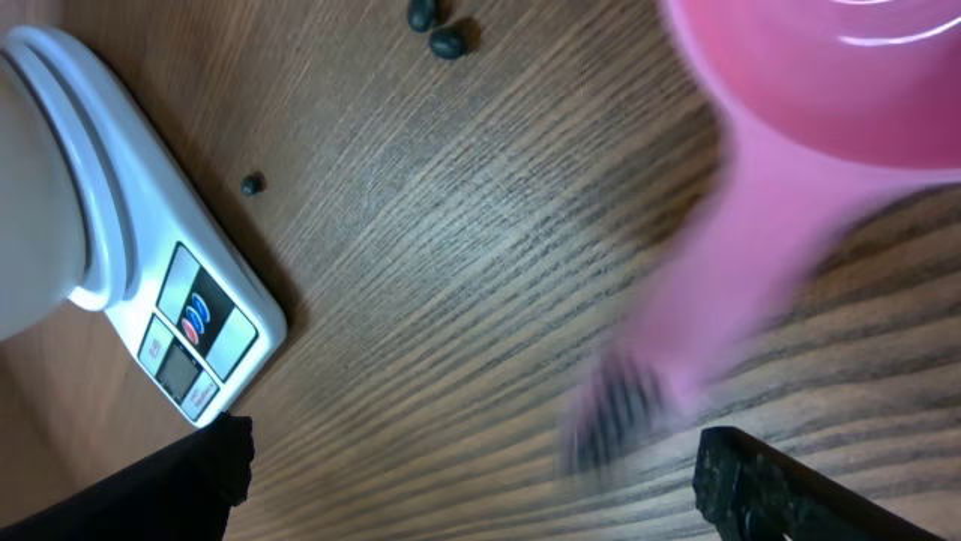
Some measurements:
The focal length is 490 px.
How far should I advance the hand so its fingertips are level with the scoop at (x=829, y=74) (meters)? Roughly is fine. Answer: It's 0.03 meters.
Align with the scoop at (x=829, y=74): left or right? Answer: Right, judging by the image.
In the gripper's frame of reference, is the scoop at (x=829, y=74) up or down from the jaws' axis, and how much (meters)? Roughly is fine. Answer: The up/down move of the end effector in its own frame that lines it up with the scoop at (x=829, y=74) is 0.07 meters up.
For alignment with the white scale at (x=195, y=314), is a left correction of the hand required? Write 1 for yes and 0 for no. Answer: 1
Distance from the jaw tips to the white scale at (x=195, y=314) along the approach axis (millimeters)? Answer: That'd be 134 millimeters.
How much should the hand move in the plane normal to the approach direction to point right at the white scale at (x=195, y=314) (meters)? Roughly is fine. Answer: Move the gripper 0.14 meters to the left and 0.05 meters down.
